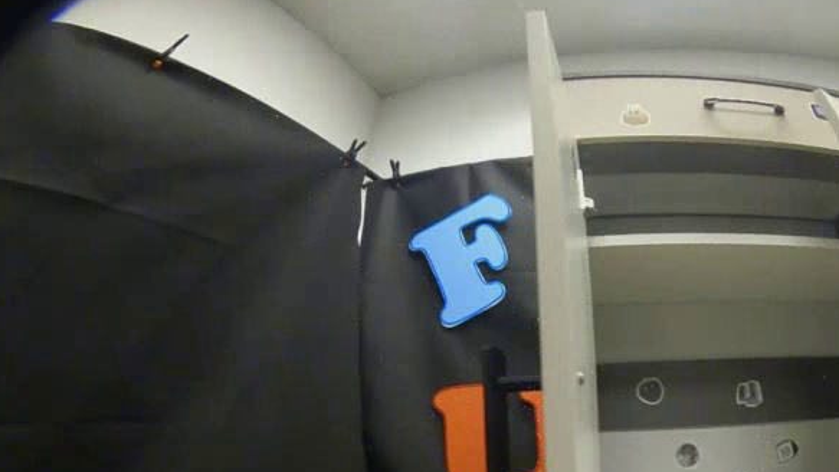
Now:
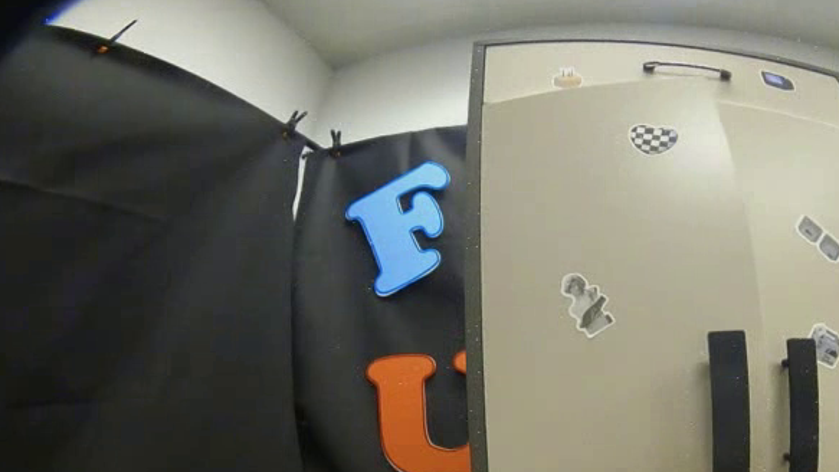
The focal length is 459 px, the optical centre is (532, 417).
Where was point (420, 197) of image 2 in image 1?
[483, 229]
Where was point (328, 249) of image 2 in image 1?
[393, 279]
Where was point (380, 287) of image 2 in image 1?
[446, 318]
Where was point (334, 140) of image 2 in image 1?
[394, 170]
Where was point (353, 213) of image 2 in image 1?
[416, 244]
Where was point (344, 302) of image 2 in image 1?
[410, 332]
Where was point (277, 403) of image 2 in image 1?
[344, 428]
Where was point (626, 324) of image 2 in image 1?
moved
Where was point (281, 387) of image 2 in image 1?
[348, 413]
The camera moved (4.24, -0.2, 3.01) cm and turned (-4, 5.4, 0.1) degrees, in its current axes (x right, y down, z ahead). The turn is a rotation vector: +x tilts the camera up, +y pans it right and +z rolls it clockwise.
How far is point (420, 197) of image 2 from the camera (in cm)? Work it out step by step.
Same point in image 1: (483, 229)
Lens distortion: too large to triangulate
Estimated depth ≈ 87.9 cm
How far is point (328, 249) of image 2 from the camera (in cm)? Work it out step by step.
Same point in image 1: (393, 279)
Lens distortion: too large to triangulate
Estimated depth ≈ 89.1 cm
